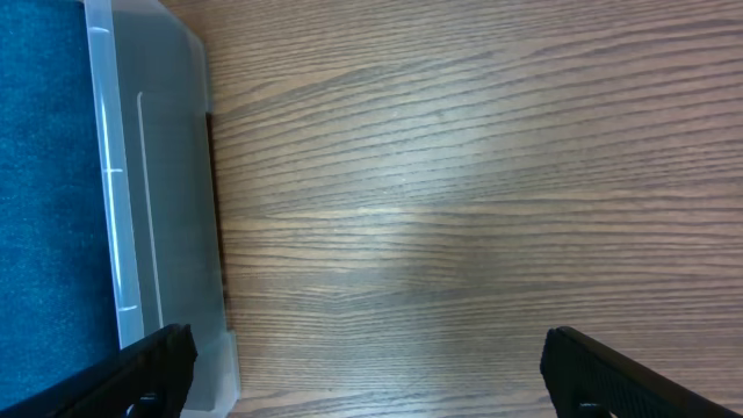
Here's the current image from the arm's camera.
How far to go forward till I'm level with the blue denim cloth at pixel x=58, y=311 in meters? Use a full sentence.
Looking down the gripper's axis, the fingertips are behind the blue denim cloth by 0.112 m.
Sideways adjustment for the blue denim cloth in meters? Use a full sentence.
To be in line with the blue denim cloth, the fingertips should slide 0.195 m left.
